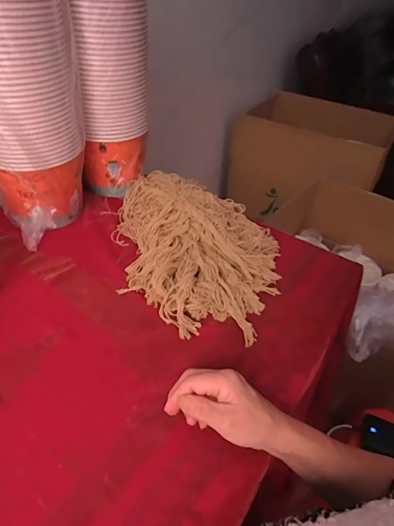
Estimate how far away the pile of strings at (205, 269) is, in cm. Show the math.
Edges: (118, 212), (279, 293)
Actual size: about 31.2 cm
Size in the image = sqrt((279 - 118)^2 + (293 - 212)^2) = 180 px
Focal length: about 350 px
Distance = focal length * actual size / size in the image = 350 * 31.2 / 180 = 60.7 cm
